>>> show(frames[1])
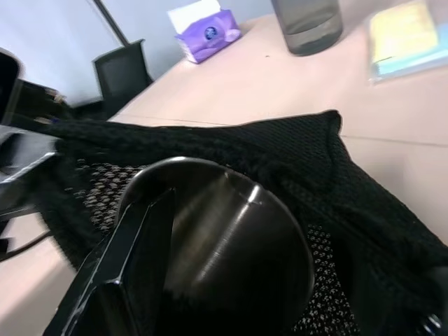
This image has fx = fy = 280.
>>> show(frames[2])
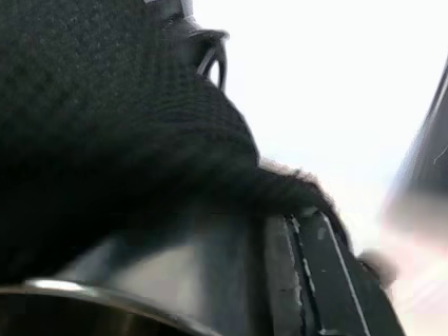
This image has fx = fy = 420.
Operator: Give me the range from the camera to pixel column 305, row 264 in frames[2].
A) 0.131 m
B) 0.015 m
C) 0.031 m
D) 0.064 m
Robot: D
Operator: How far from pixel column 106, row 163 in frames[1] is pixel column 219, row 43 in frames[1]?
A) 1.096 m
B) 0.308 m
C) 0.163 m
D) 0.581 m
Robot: D
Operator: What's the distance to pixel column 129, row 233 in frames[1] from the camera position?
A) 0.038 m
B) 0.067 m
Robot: B
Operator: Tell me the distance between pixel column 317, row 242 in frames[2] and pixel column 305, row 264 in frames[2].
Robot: 0.004 m.
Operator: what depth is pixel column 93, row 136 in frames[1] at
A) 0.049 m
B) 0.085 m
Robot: B
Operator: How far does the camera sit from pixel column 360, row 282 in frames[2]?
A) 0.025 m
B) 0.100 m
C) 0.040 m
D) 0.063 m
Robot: D
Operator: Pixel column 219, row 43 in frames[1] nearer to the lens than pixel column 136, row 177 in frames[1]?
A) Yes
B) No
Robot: B
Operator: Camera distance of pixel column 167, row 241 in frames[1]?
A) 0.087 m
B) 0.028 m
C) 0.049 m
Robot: A
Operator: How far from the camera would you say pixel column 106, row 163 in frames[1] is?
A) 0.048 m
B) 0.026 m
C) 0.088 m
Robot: C
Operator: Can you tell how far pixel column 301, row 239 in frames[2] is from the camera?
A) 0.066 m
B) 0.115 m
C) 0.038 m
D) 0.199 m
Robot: A
